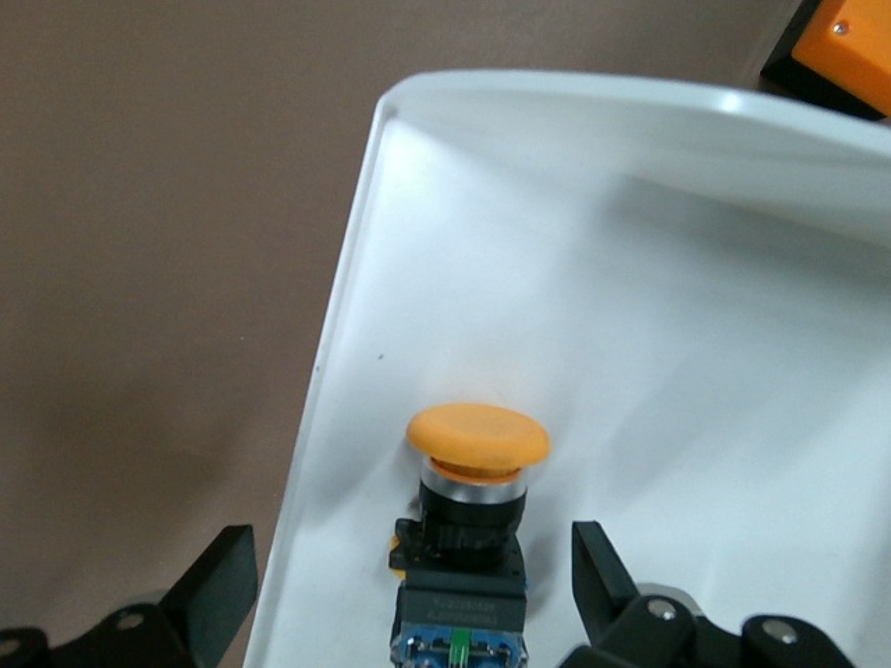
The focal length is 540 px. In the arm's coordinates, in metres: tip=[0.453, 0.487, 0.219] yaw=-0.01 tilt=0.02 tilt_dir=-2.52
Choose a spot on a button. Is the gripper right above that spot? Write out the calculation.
Button: at (468, 504)
Spot straight below the gripper: (413, 532)
Error right in the picture ≈ 0.017 m
Error up in the picture ≈ 0.018 m
Picture right, in the arm's axes = (cos(yaw), sin(yaw)) = (cos(-0.01), sin(-0.01)) = (1.000, -0.010)
Picture up, in the arm's axes = (-sin(yaw), cos(yaw)) = (0.010, 1.000)
Move = error right × picture right + error up × picture up = 0.017 × (1.000, -0.010) + 0.018 × (0.010, 1.000) = (0.017, 0.018) m
Goal = tip + move = (0.453, 0.487) + (0.017, 0.018) = (0.470, 0.505) m
Distance to move = √(0.017² + 0.018²) = 0.025 m
Lined up (within 0.02 m)? 0.025 ≥ 0.02, so no
